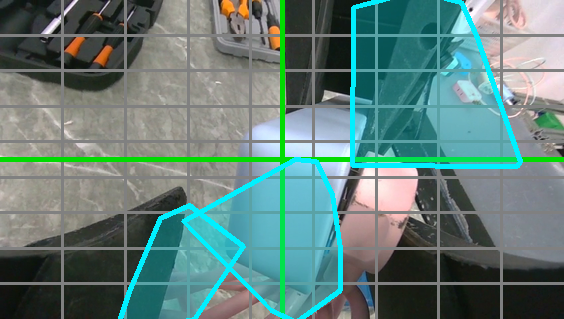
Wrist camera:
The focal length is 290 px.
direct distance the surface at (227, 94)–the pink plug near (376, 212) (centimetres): 35.9
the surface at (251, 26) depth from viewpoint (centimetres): 47.4
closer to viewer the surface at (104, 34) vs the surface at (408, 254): surface at (408, 254)
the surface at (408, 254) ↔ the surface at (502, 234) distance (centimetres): 52.2
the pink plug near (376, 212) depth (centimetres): 7.6
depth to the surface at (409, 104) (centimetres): 16.0
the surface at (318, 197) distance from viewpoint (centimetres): 6.6
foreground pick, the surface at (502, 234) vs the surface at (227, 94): surface at (227, 94)
